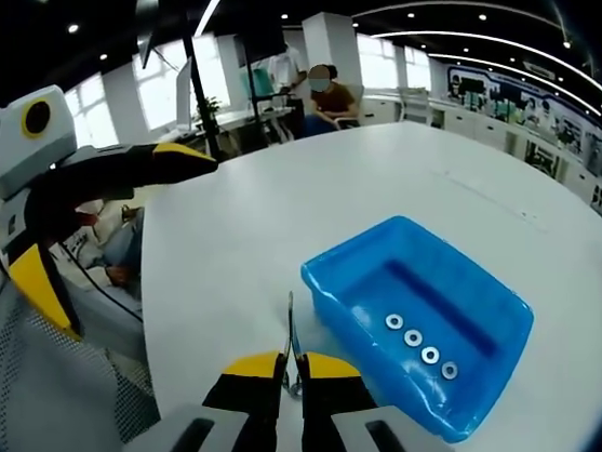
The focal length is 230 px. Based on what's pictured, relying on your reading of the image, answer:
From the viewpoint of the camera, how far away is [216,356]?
163mm

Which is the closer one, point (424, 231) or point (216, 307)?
point (424, 231)

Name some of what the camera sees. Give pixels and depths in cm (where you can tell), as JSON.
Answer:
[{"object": "container", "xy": [450, 290], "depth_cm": 17.0}, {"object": "tweezers", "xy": [289, 331]}]

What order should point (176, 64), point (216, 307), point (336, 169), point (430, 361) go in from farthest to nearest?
1. point (176, 64)
2. point (336, 169)
3. point (216, 307)
4. point (430, 361)

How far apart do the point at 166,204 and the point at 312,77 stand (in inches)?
74.59

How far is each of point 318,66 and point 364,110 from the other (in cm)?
157.7

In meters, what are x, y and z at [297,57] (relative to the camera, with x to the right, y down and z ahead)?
(-0.011, -1.797, 1.945)

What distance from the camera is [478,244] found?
23.6 cm

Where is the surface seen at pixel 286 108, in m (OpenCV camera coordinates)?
(-0.123, -1.127, 1.977)

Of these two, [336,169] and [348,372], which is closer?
[348,372]

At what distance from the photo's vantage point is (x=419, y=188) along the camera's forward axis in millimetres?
370

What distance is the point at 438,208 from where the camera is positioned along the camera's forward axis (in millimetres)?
314

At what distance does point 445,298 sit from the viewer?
174 millimetres

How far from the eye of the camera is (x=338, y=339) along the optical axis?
167 mm

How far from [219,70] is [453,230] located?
14.489ft

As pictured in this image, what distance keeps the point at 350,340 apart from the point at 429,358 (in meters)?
0.07

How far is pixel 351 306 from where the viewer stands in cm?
19.0

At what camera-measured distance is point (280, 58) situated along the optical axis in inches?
75.95
